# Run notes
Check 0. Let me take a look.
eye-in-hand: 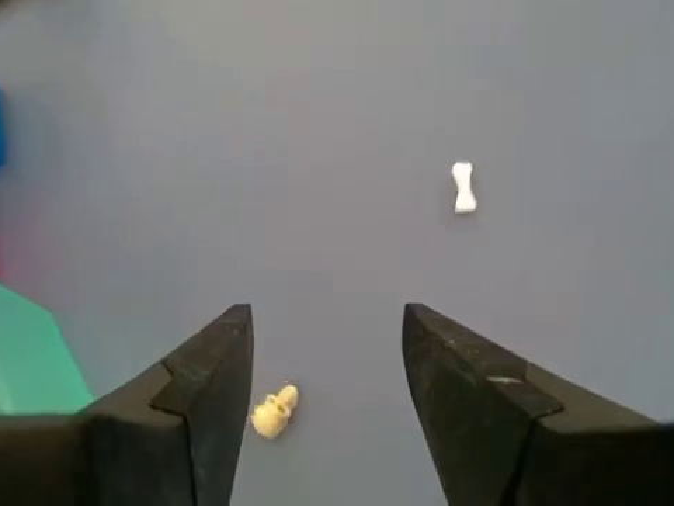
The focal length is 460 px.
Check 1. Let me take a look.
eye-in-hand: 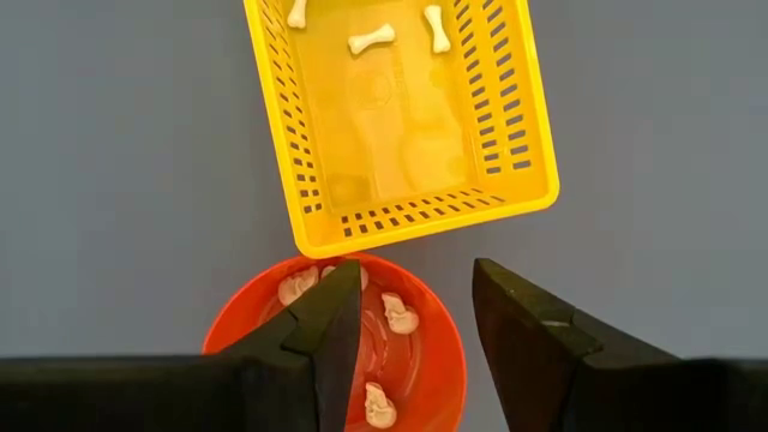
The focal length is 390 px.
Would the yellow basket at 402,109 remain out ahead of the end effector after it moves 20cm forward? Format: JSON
{"estimate": false}

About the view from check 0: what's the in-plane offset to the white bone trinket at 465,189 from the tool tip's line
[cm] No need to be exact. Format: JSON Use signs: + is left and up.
{"left_cm": -8, "up_cm": 1}

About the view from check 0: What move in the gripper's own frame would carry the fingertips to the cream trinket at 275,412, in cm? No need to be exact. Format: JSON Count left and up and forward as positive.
{"left_cm": 1, "up_cm": -8, "forward_cm": 7}

